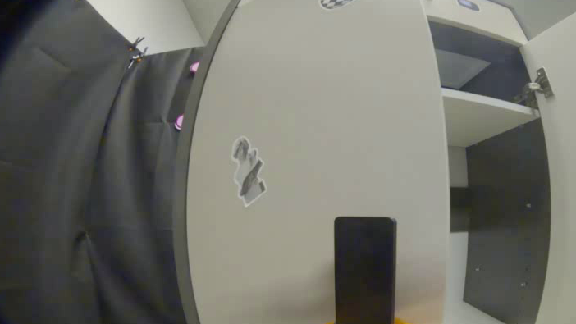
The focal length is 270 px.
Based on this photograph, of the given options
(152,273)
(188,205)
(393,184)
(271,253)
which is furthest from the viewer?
(152,273)

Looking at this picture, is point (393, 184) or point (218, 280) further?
point (218, 280)

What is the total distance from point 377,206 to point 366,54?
137 millimetres

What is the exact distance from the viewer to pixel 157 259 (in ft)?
2.51

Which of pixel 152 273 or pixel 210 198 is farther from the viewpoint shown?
pixel 152 273

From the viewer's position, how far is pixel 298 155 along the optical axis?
0.22 m

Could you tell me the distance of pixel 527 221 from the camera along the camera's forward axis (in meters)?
0.30

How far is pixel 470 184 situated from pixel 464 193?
29 millimetres

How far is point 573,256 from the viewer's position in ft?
0.56

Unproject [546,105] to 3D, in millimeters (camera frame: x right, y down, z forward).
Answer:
(394, -128, 257)

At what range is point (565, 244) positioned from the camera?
0.637 feet

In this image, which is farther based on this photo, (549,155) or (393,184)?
(549,155)

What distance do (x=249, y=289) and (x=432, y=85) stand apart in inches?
9.92

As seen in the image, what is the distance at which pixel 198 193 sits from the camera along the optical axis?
0.27m

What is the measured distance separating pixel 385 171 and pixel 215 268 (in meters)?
0.20

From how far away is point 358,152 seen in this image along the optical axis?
0.560 feet

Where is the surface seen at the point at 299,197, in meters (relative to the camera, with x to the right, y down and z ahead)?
(0.009, 0.033, 0.215)

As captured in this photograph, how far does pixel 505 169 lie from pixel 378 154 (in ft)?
1.38

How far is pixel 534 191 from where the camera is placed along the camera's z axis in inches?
11.52

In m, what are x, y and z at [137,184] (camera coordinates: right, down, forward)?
(-0.544, 0.065, 0.825)

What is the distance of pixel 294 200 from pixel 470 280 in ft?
1.84

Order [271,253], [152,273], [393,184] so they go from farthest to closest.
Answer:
[152,273]
[271,253]
[393,184]

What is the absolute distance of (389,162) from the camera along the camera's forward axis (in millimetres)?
158
